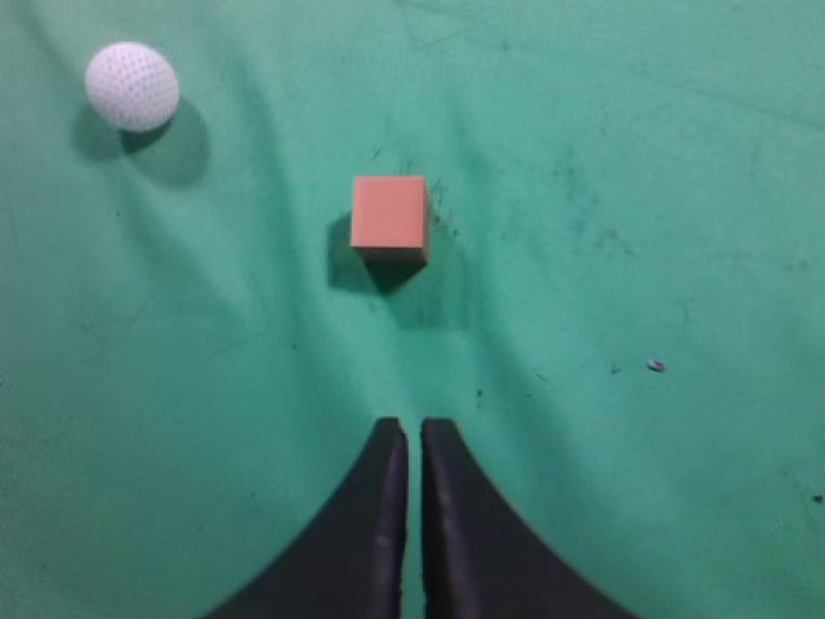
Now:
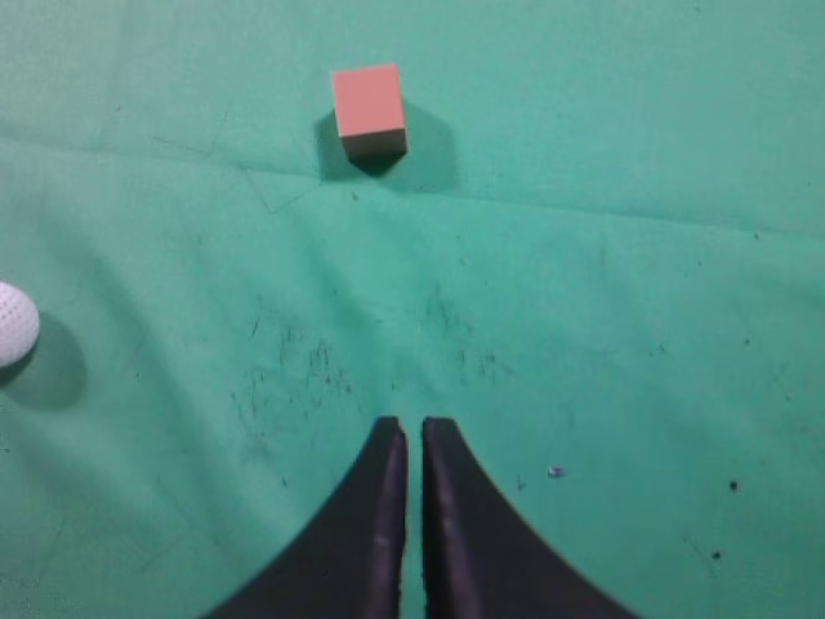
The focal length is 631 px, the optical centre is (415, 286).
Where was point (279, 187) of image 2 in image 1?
[431, 24]
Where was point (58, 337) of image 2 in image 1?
[191, 122]
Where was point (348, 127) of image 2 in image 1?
out of view
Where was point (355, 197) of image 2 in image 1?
[506, 48]
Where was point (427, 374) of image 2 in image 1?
[539, 234]
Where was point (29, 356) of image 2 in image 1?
[161, 130]
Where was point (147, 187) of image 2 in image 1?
[304, 1]
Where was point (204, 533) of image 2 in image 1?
[283, 333]
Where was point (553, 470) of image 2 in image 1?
[654, 363]
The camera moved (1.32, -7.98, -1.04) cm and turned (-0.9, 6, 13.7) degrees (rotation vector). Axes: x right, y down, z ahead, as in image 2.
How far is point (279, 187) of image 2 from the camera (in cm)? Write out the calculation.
In image 1: (431, 24)
Lens distortion: small
Corrected for the turn = (431, 24) rotated by (0.9, -6, -13.7) degrees = (301, 22)
Shift in y = 22 − 187 = -165 px
Pixels from centre = 22 − 286 = -264 px
Depth = (focal length × move down − pixels from centre × move ahead) / shift = (631 × (-7.98) − (-264) × (-1.04)) / (-165) = (-5035.38 − 274.56) / (-165) = -5309.94 / (-165) = 32.2 cm
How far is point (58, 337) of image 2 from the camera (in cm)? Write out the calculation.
In image 1: (191, 122)
Lens distortion: small
Corrected for the turn = (191, 122) rotated by (0.9, -6, -13.7) degrees = (77, 172)
Shift in y = 172 − 337 = -165 px
Pixels from centre = 172 − 286 = -114 px
Depth = (focal length × move down − pixels from centre × move ahead) / shift = (631 × (-7.98) − (-114) × (-1.04)) / (-165) = (-5035.38 − 118.56) / (-165) = -5153.94 / (-165) = 31.2 cm
